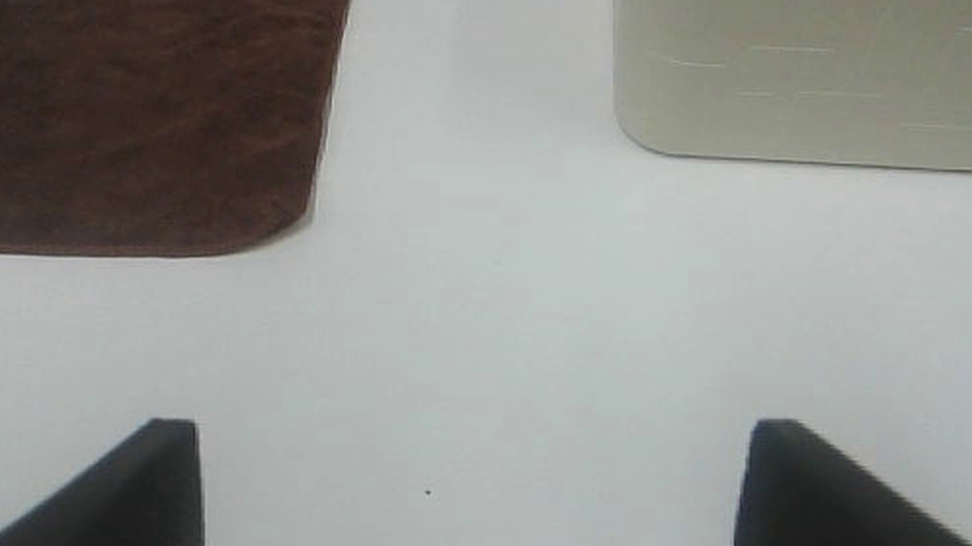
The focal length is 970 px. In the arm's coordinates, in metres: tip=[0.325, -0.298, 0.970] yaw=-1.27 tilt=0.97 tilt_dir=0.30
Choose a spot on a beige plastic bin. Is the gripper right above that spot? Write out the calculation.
Beige plastic bin: pixel (842, 22)
Spot straight below the gripper: below the picture
Offset right in the picture ≈ 0.138 m
Offset up in the picture ≈ 0.222 m
Picture right, in the arm's axes = (cos(yaw), sin(yaw)) = (cos(-1.27), sin(-1.27)) = (0.296, -0.955)
Picture up, in the arm's axes = (-sin(yaw), cos(yaw)) = (0.955, 0.296)
Move = offset right × picture right + offset up × picture up = 0.138 × (0.296, -0.955) + 0.222 × (0.955, 0.296) = (0.253, -0.066) m
Goal = tip + move = (0.325, -0.298) + (0.253, -0.066) = (0.578, -0.364) m
Length of the move = √(0.253² + (-0.066)²) = 0.261 m
Lined up (within 0.02 m)? 0.261 ≥ 0.02, so no
